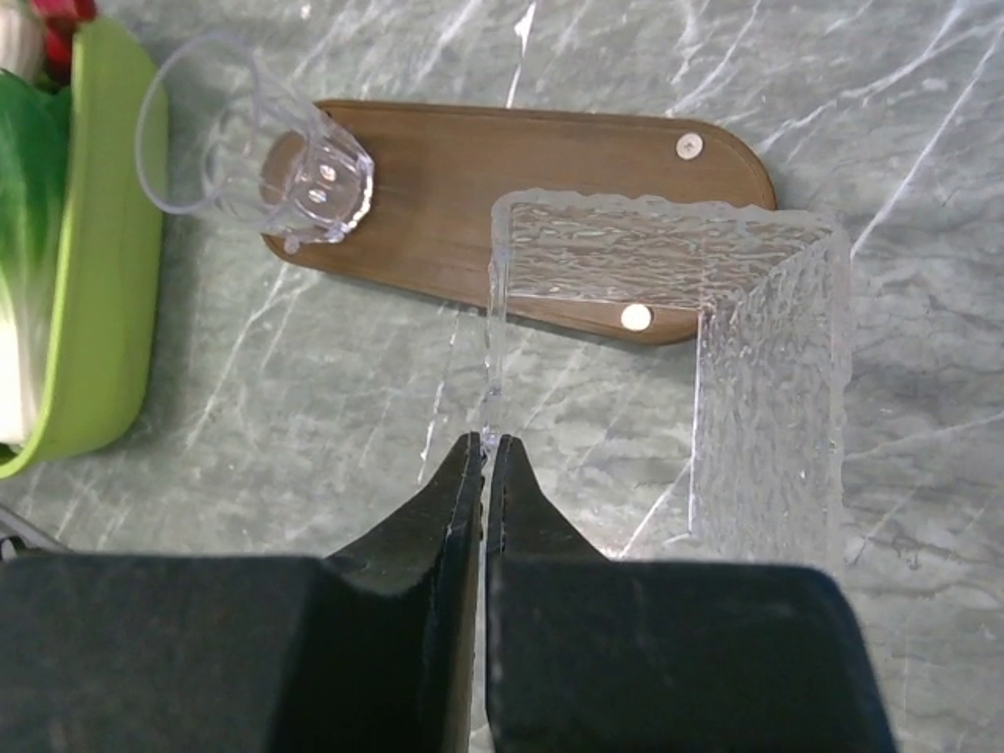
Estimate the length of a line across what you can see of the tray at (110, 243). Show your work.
Physical span ≈ 29.8 cm
Edge pixels: (66, 456), (141, 49)
Apparent span = sqrt((141 - 66)^2 + (456 - 49)^2) = 414 px
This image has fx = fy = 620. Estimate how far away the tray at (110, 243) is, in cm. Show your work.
Distance from the camera = focal length * physical span / apparent span = 620 * 29.8 / 414 = 44.6 cm
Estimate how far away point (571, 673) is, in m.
0.03
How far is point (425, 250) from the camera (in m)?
0.33
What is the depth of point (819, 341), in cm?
14.2
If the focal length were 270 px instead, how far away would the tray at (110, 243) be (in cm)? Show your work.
Distance from the camera = focal length * physical span / apparent span = 270 * 29.8 / 414 = 19.4 cm
